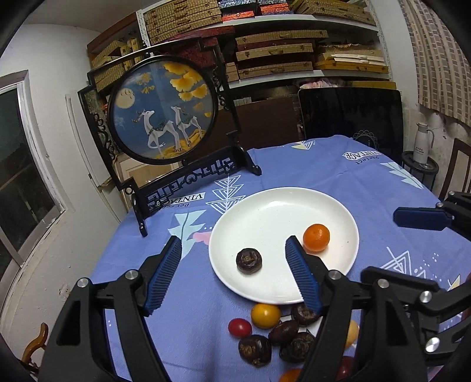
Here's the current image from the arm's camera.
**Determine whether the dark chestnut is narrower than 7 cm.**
Yes

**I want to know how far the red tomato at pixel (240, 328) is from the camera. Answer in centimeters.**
Around 18 cm

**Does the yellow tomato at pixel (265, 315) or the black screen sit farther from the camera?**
The black screen

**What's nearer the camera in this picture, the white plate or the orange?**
The orange

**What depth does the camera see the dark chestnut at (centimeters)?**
Around 26 cm

